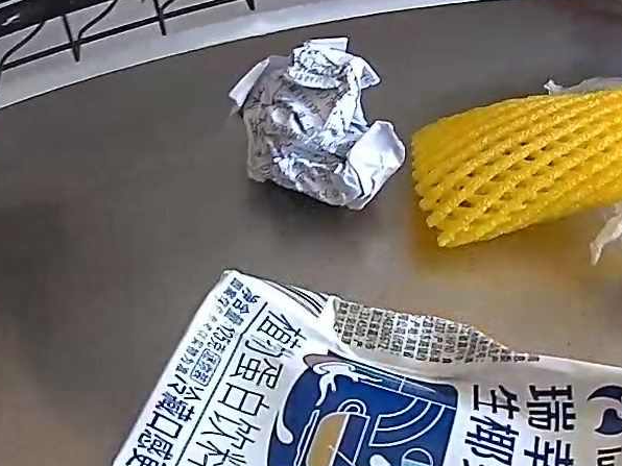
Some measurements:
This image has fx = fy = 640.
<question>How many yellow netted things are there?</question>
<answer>One.</answer>
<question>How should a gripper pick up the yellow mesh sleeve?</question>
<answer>Gently, since it looks soft and squashable.</answer>
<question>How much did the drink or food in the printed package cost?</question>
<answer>Can't tell from the photo.</answer>
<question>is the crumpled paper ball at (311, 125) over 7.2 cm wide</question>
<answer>No</answer>
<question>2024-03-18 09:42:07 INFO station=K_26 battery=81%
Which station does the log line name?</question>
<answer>The log line names station K_26.</answer>
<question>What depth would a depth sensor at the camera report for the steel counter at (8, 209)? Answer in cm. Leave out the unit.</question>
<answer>23.0</answer>
